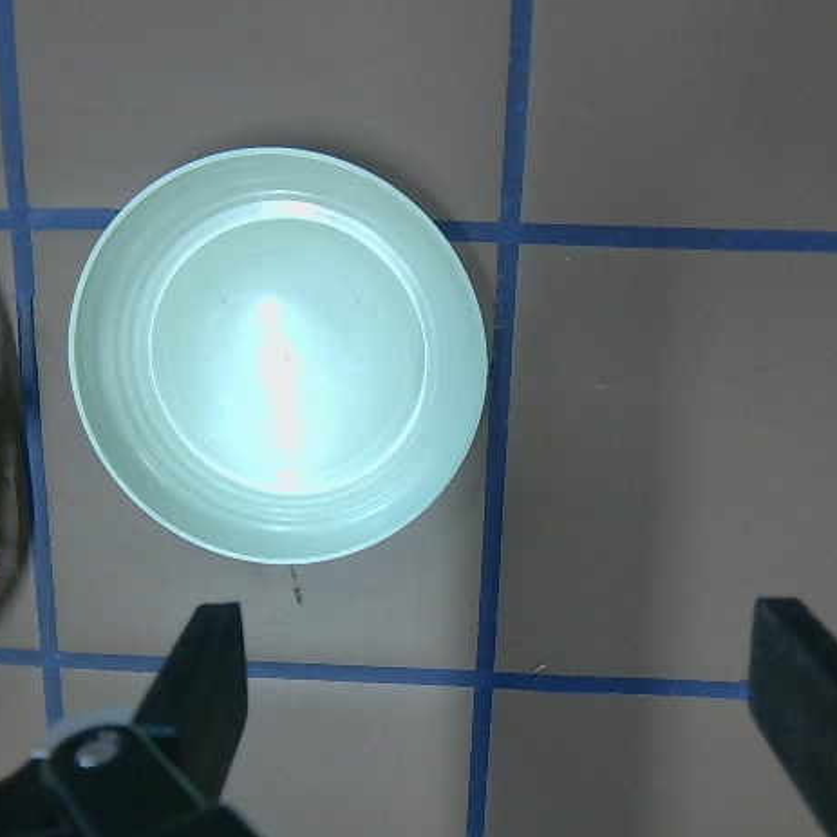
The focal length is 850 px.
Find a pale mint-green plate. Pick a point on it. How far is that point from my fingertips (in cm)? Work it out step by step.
Where the fingertips would meet: pixel (496, 621), depth ≈ 15.9 cm
Pale mint-green plate: pixel (279, 338), depth ≈ 41.4 cm
Forward = object depth - fingertip depth = 41.4 - 15.9 = 25.5 cm
Right of the fingertips ≈ -8.8 cm
Down from the fingertips ≈ -7.7 cm
Straight-line distance = sqrt(forward^2 + right^2 + down^2) = sqrt(25.5^2 + (-8.8)^2 + (-7.7)^2) = 28.1 cm
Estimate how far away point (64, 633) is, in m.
0.460
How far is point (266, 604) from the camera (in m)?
0.452
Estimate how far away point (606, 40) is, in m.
0.385
